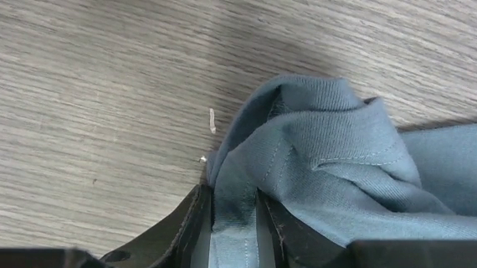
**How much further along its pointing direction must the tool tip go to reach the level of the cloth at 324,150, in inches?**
around 0.4 inches

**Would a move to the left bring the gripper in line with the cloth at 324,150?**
no

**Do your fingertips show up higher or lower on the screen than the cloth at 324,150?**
lower

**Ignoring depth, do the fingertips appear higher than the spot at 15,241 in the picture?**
yes

